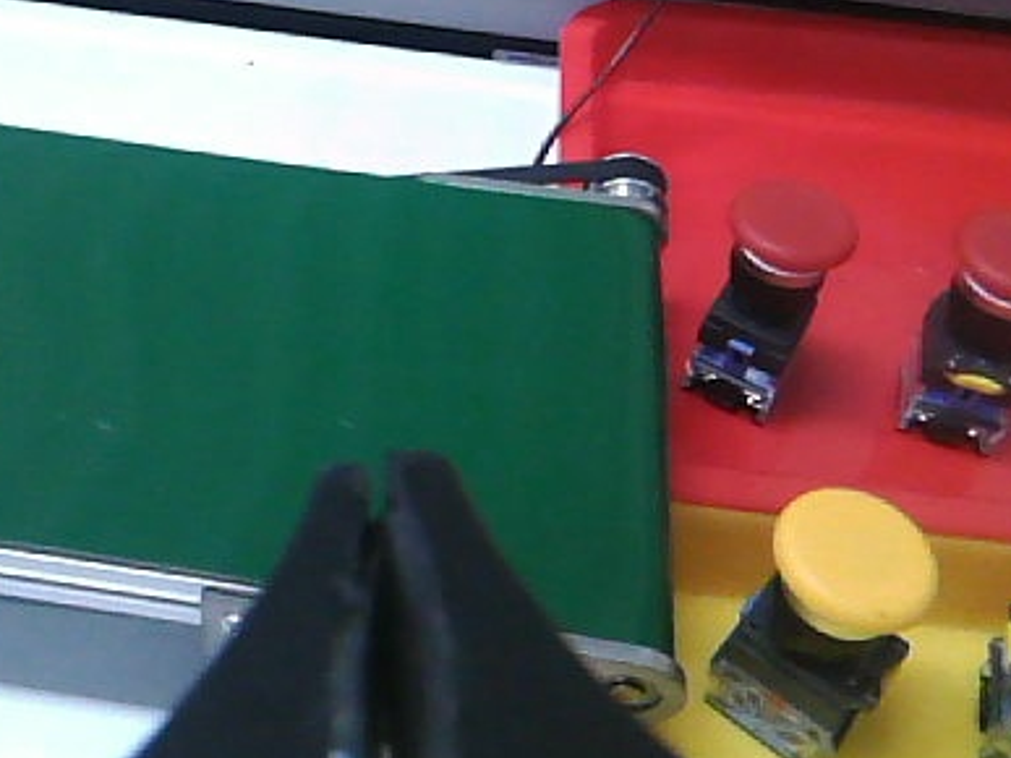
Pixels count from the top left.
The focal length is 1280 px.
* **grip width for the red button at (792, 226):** 3.6 centimeters
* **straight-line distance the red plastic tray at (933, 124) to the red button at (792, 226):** 19.6 centimeters
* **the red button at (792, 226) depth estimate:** 38.7 centimeters
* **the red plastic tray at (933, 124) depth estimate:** 54.4 centimeters
